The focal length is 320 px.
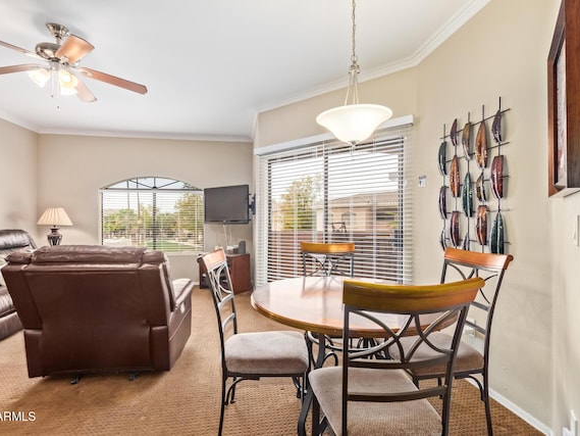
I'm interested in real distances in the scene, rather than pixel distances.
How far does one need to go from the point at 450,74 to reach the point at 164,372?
324 centimetres

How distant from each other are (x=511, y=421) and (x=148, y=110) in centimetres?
500

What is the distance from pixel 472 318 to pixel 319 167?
216 cm

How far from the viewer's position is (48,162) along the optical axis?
5.36m

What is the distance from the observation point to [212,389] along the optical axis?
2267mm

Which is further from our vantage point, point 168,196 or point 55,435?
point 168,196

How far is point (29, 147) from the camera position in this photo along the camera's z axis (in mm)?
5113

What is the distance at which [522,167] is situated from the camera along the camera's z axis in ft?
6.33

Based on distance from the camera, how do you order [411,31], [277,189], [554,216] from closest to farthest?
1. [554,216]
2. [411,31]
3. [277,189]

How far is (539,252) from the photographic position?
1.83 meters

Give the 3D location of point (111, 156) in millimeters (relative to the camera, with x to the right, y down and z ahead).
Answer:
(-3098, -1062, 5583)

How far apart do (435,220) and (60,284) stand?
2.84 meters

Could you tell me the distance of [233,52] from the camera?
296cm

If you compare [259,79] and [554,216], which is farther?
[259,79]

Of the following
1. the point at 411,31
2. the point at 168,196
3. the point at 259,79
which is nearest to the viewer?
the point at 411,31

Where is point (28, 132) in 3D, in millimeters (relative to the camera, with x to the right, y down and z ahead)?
(-4145, -1355, 5085)

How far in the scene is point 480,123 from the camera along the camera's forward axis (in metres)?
2.23

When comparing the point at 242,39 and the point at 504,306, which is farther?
the point at 242,39

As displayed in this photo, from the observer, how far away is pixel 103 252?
2167 millimetres

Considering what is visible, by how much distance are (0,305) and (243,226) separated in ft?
11.1

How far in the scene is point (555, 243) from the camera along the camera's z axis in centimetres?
170

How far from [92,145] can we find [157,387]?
474cm

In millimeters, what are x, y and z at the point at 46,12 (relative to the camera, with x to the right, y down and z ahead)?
(-1754, -1475, 2315)
